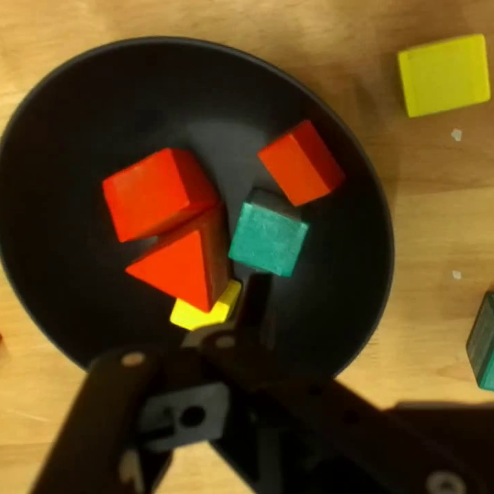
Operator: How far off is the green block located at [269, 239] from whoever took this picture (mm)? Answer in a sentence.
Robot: Seen from the camera, the green block located at [269, 239] lies at a depth of 247 mm.
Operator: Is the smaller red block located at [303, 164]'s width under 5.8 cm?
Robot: yes
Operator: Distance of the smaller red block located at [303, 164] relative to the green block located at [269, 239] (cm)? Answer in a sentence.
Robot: The segment joining the green block located at [269, 239] and the smaller red block located at [303, 164] has a length of 4.3 cm.
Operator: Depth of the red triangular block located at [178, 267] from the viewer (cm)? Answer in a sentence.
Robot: The red triangular block located at [178, 267] lies at roughly 24.3 cm from the camera.
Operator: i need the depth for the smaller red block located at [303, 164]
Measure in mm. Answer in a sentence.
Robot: Along the camera's viewing axis, the smaller red block located at [303, 164] is 226 mm out.
